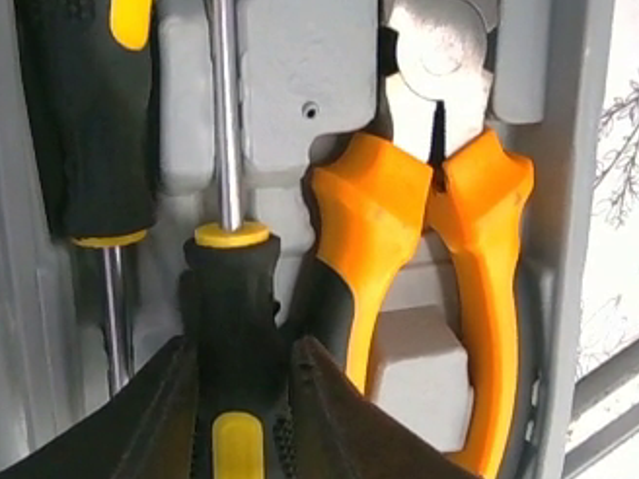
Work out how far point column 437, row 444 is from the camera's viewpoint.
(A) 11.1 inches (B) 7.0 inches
(B)
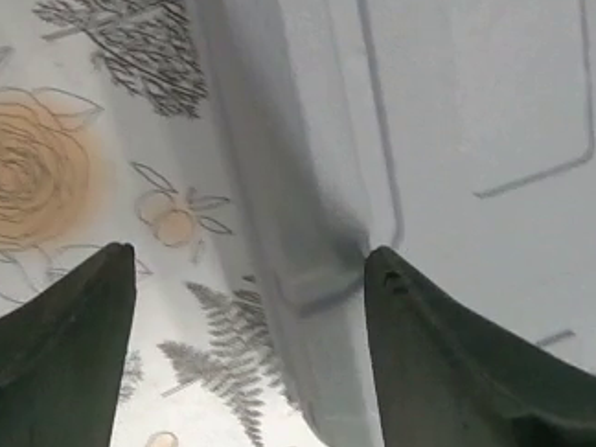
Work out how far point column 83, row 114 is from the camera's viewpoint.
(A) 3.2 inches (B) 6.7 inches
(B)
